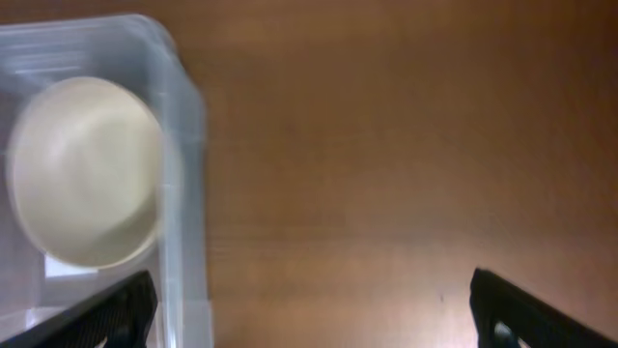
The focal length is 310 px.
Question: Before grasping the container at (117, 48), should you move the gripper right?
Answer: No.

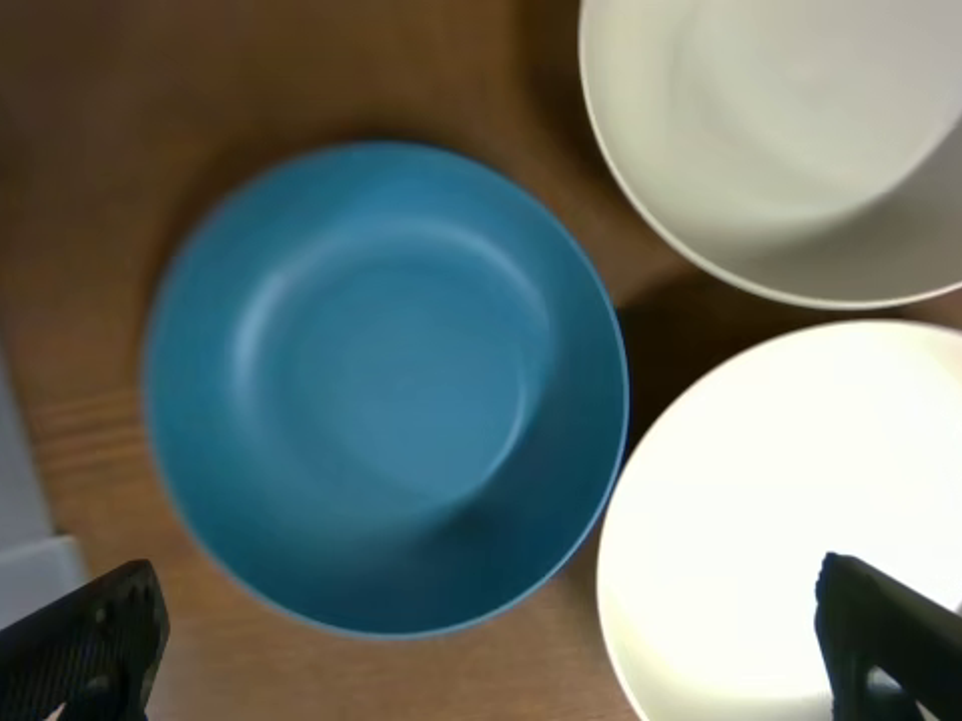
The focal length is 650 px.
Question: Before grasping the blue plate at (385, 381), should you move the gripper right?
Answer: No.

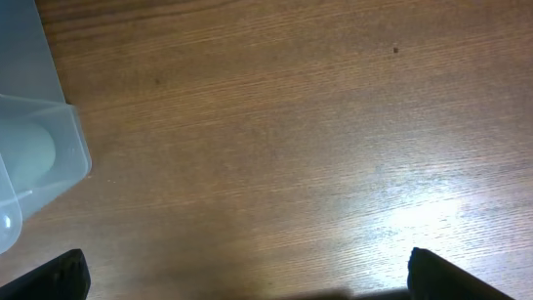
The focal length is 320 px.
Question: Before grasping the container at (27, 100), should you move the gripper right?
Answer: No.

